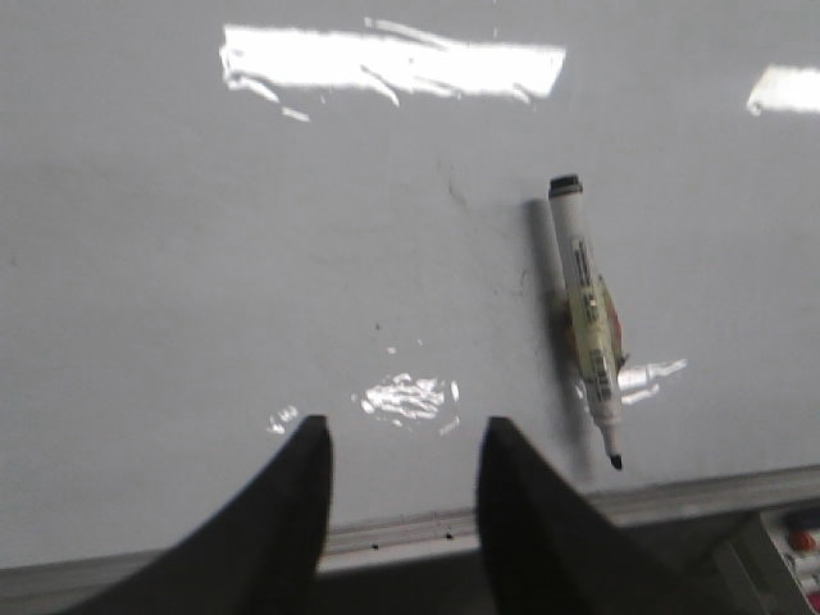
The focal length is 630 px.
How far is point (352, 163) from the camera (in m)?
0.266
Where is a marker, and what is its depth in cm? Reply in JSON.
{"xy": [596, 329], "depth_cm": 28.1}
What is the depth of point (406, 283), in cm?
27.2
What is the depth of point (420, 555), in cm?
26.6
